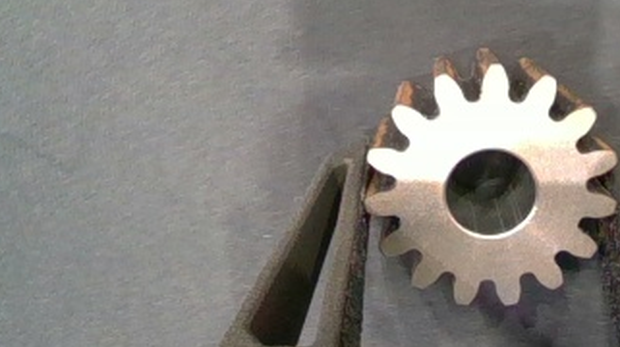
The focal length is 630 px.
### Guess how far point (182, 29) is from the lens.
0.130 meters

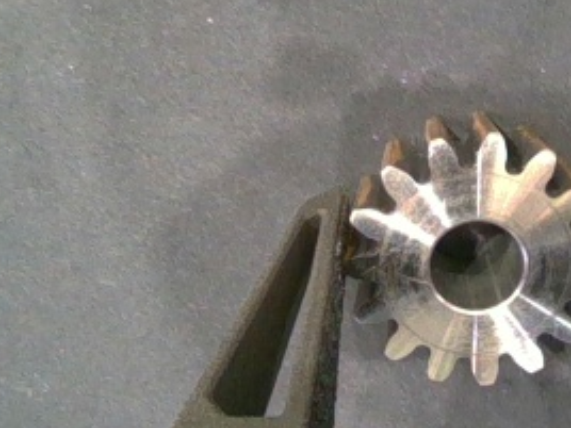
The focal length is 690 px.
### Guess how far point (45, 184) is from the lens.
0.138 meters

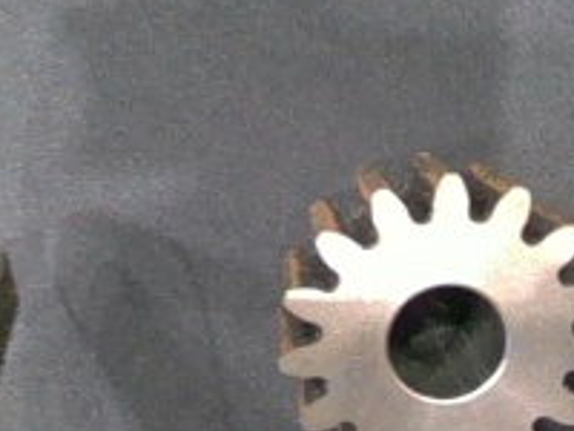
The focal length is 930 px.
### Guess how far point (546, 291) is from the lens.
0.118 meters

